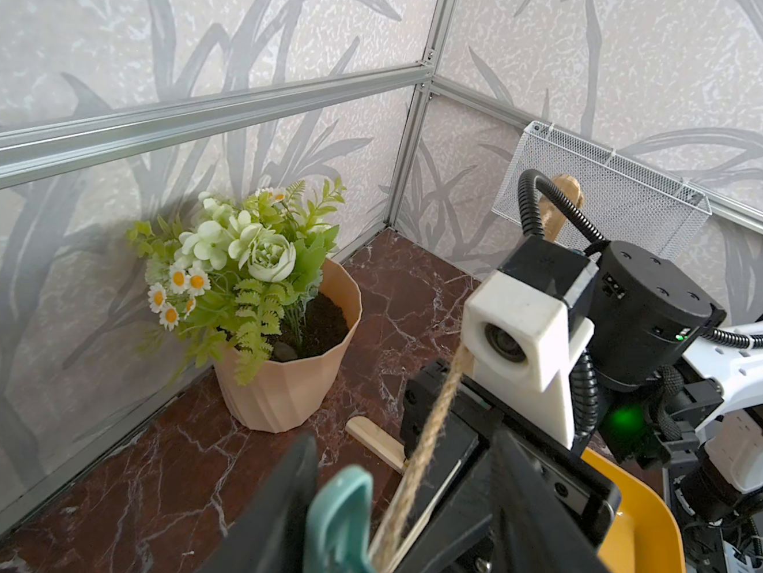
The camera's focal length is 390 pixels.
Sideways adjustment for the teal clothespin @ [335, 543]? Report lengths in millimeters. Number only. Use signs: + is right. -13
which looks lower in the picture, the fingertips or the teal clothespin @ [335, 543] the teal clothespin @ [335, 543]
